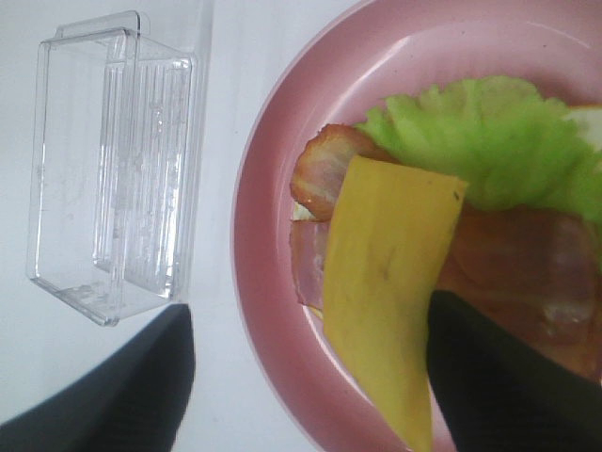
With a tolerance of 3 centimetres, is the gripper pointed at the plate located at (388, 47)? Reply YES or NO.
NO

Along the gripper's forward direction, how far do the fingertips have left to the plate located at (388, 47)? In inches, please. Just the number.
4.5

